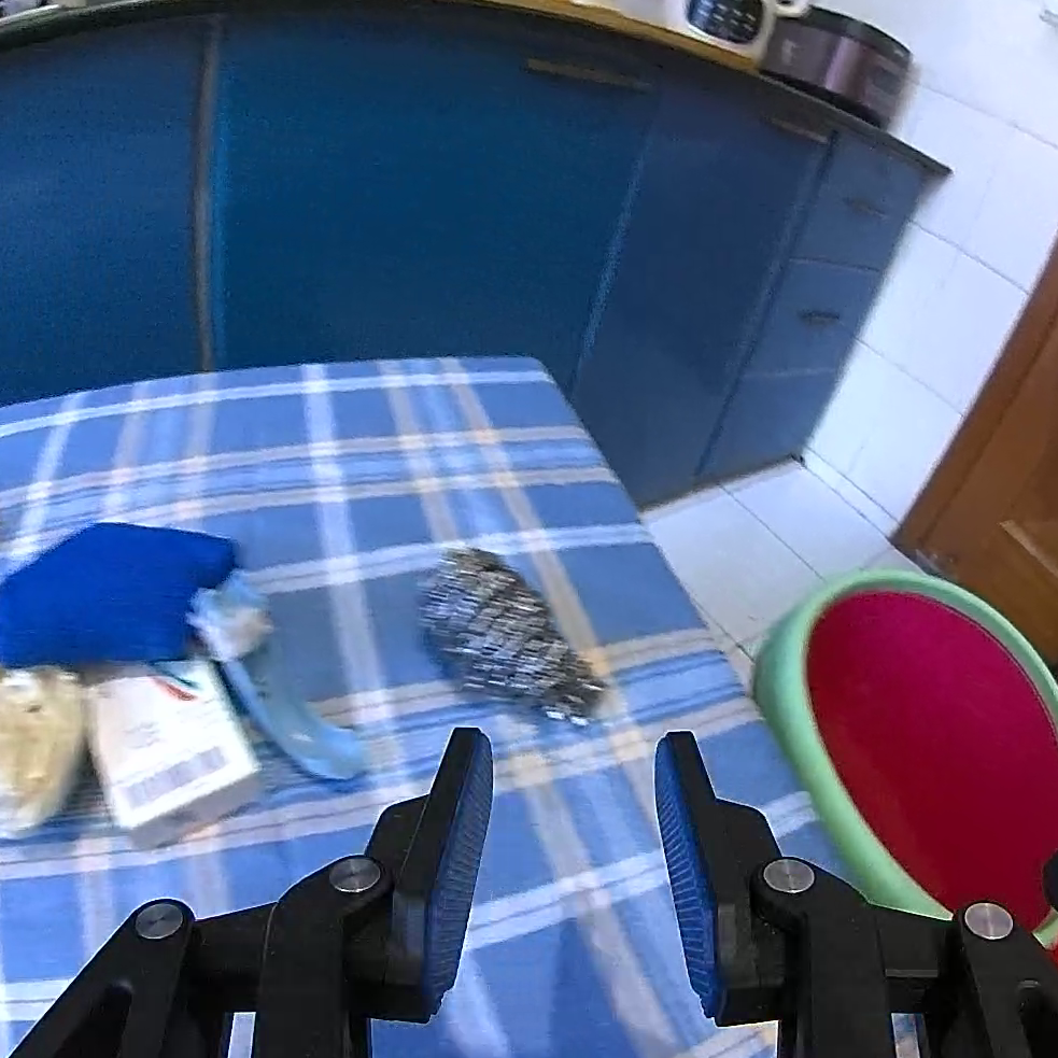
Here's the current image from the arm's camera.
(1) I need the width of the steel wool scourer. I need it in cm. No need to be exact. Leave out the unit.
Solution: 4
(2) Measure the steel wool scourer for me, longest side. I need it in cm. No need to be exact. Leave out the unit.
Solution: 8
(3) What distance separates the blue cloth at [104, 608] from the pale blue tube at [294, 722] in cm? No need to be exact. Leave out the unit.
Solution: 7
(4) What is the distance between the steel wool scourer at [509, 635] and the white carton at [168, 755], measured point to point in cm? No need to be exact. Leave out the unit.
Solution: 12
